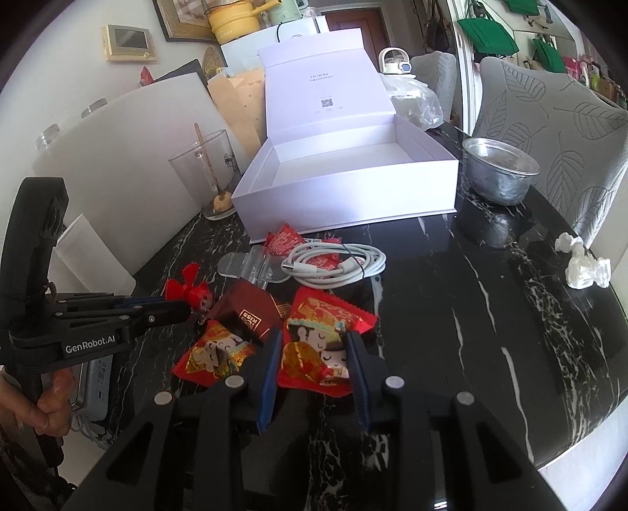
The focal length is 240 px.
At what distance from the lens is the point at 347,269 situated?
165 millimetres

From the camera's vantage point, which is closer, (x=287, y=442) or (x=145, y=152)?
(x=287, y=442)

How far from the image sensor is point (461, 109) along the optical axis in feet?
4.622

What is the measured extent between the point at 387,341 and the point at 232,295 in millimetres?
119

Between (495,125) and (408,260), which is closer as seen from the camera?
(408,260)

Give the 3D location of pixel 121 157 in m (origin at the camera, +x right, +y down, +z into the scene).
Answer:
(-0.268, -0.160, 0.229)

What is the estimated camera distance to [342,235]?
23.0 cm

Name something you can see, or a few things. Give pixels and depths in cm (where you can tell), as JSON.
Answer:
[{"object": "white cable", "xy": [337, 263]}, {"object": "open white box", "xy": [353, 185], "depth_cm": 20.3}, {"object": "grey chair", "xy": [549, 129]}, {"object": "brown KISS packet", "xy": [251, 314], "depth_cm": 16.9}, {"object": "metal bowl", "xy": [498, 173], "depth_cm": 17.1}, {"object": "clear stand", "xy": [251, 267]}]

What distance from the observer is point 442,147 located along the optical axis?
0.653 ft

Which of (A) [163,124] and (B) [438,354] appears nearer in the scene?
(B) [438,354]

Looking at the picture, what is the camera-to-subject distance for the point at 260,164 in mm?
305

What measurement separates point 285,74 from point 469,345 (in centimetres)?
53.9

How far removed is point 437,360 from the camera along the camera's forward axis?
13.0 cm

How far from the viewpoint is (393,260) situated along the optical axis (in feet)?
0.636

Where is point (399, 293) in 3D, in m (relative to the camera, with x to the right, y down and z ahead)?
(0.065, 0.016, 0.172)

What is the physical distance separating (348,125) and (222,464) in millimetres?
428

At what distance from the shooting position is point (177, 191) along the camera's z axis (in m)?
0.319

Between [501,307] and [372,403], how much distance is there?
0.140 metres
